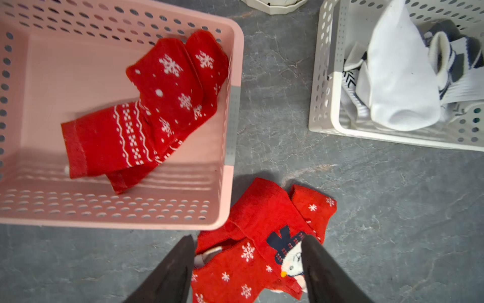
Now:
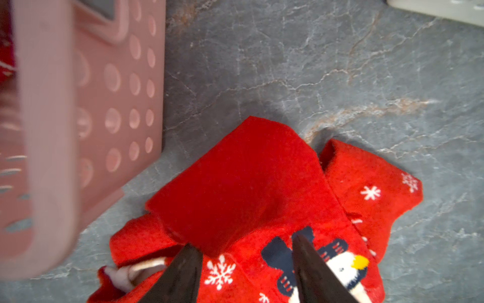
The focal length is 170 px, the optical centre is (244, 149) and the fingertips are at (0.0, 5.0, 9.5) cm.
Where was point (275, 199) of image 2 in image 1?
[270, 213]
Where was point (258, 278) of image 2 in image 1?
[265, 254]
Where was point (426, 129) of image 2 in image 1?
[335, 177]
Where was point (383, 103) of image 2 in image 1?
[314, 166]
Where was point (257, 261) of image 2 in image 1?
[264, 245]
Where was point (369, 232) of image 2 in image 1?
[315, 227]
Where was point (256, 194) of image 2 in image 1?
[262, 211]
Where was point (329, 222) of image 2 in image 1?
[296, 223]
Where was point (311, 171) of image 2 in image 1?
[285, 199]
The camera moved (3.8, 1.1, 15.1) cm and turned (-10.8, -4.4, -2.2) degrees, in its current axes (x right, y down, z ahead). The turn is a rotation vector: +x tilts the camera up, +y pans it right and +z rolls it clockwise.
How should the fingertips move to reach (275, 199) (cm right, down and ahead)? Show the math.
Same point in image 1: (270, 213)
Lens distortion: small, but non-square pixels can throw off triangulation
Estimated depth ≈ 10.2 cm
Right of the camera ≈ 1.9 cm
Down from the camera ≈ 2.8 cm
From the fingertips = (right, down, depth) − fingertips = (1.9, 2.8, 10.2) − (0.0, 5.0, 9.5) = (1.9, -2.2, 0.7) cm
Between the fingers? no
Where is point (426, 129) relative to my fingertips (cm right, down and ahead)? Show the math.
Same point in image 1: (335, 177)
Lens distortion: small
Without the rotation = (335, 177) rotated by (10.8, 4.4, 2.2) degrees = (350, 149)
Parallax in x = 350 − 426 = -76 px
Pixels from centre = 350 − 244 = 106 px
Depth = (focal length × move right − pixels from centre × move ahead) ÷ parallax = (170 × 3.8 − 106 × 15.1) ÷ (-76) = (646 − 1600.6) ÷ (-76) = -954.6 ÷ (-76) = 12.6 cm
Right of the camera = (x − centre x) × depth ÷ focal length = (426 − 244) × 12.6 ÷ 170 = 13.5 cm
Down from the camera = (y − centre y) × depth ÷ focal length = (129 − 149) × 12.6 ÷ 170 = -1.5 cm
From the fingertips = (right, down, depth) − fingertips = (13.5, -1.5, 12.6) − (0.0, 5.0, 9.5) = (13.5, -6.5, 3.1) cm
Between the fingers? no
